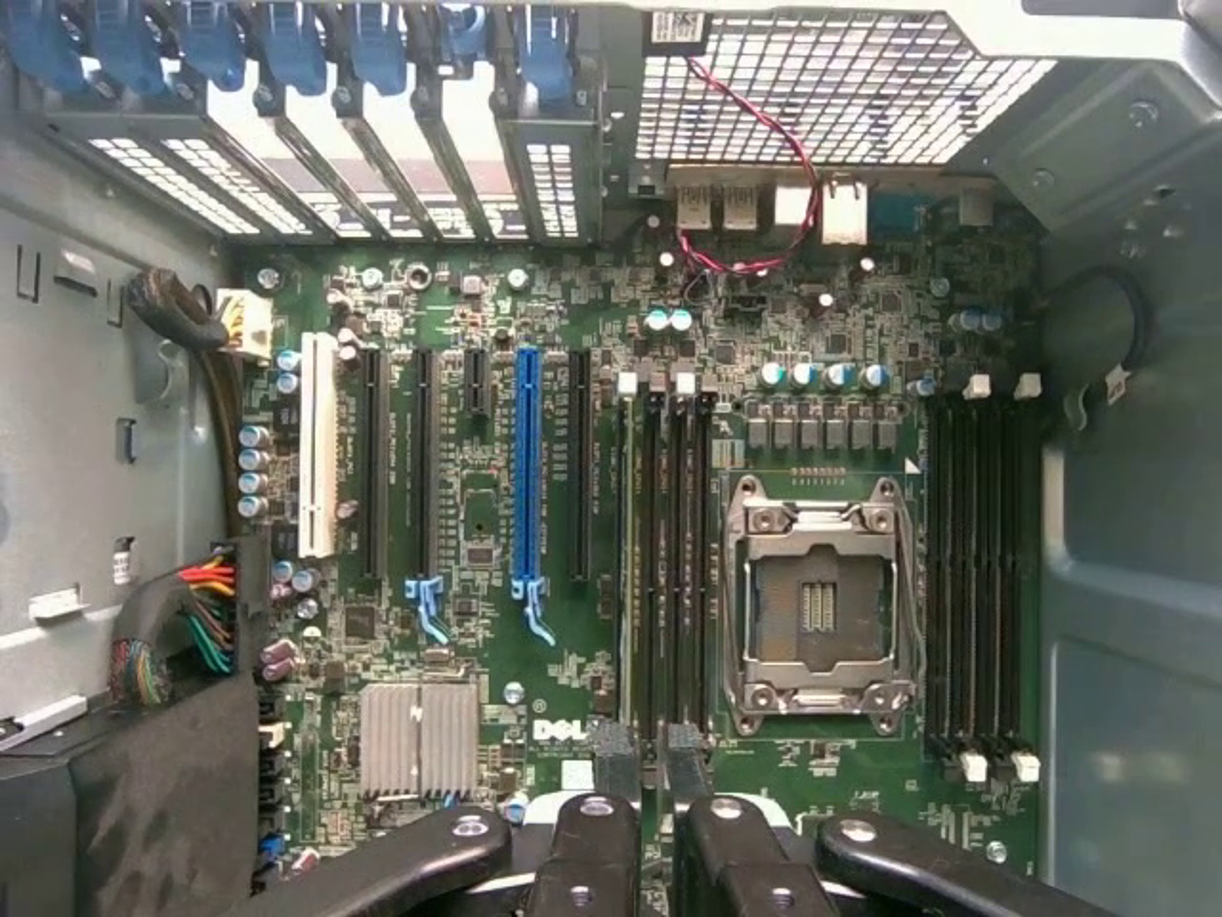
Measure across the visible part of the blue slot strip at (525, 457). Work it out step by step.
Actual span ≈ 10.9 cm
Endpoints: (520, 350), (534, 633)
Apparent span = √((534 − 520)² + (633 − 350)²) = 283 px
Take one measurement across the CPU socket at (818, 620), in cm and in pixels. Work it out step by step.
Actual span ≈ 8.4 cm
Endpoints: (818, 503), (818, 715)
Apparent span = 715 − 503 = 212 px
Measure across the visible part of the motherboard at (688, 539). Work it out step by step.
Actual span ≈ 30.8 cm
Endpoints: (272, 539), (1033, 539)
Apparent span = 1033 − 272 = 761 px
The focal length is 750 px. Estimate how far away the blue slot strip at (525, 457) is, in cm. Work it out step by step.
Depth = focal length × actual span / apparent span = 750 × 10.9 / 283 = 28.9 cm
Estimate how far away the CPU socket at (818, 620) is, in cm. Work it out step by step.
Depth = focal length × actual span / apparent span = 750 × 8.4 / 212 = 29.7 cm
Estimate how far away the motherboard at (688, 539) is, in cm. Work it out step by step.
Depth = focal length × actual span / apparent span = 750 × 30.8 / 761 = 30.4 cm
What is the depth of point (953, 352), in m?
0.307
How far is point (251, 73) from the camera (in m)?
0.193
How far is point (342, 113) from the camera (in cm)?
19.6
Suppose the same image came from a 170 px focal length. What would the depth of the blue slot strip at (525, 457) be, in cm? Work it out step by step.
Depth = focal length × actual span / apparent span = 170 × 10.9 / 283 = 6.5 cm
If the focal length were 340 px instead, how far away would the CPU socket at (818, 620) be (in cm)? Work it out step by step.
Depth = focal length × actual span / apparent span = 340 × 8.4 / 212 = 13.5 cm
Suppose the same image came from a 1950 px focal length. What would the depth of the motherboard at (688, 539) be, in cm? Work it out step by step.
Depth = focal length × actual span / apparent span = 1950 × 30.8 / 761 = 78.9 cm
